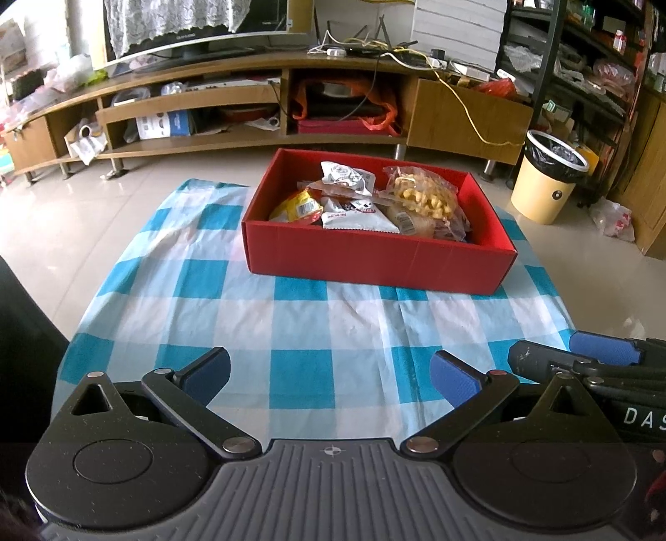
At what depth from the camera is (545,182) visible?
817 millimetres

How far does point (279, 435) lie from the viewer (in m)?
0.23

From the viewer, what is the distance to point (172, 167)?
101.5 centimetres

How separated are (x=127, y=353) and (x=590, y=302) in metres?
1.11

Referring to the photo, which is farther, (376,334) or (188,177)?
(188,177)

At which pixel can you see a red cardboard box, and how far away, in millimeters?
(374,259), 306 millimeters

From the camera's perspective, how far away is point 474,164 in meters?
1.16

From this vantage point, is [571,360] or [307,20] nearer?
[571,360]

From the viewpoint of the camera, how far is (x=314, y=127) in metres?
0.92

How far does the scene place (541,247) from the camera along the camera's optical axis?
85.2 centimetres

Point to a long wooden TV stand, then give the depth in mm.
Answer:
[258,112], 995 mm

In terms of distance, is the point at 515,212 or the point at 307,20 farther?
the point at 515,212

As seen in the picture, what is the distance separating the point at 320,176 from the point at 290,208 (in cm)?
11.3

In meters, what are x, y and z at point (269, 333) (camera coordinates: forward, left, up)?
(0.289, 0.059, -0.049)

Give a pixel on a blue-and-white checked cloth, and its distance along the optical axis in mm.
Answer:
(300, 333), 291 mm

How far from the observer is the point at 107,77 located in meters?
0.94

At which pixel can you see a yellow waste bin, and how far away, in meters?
(549, 175), 0.790 meters

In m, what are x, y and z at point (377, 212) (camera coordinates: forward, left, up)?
(0.309, -0.046, 0.071)

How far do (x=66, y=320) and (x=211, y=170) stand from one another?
69.7 cm

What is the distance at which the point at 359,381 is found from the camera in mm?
264

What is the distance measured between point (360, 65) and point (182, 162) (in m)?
0.74

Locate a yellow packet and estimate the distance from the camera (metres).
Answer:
(298, 205), 0.341 metres
